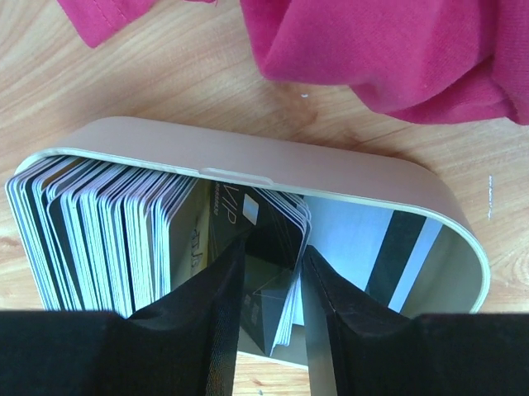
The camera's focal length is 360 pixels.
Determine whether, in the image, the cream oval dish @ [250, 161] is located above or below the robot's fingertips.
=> above
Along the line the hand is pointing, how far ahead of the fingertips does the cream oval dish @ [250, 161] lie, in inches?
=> 0.4 in
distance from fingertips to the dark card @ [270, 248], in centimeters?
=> 0.4 cm
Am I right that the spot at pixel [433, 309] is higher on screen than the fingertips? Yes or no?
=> no
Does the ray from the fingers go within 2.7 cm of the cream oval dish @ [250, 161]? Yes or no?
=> no
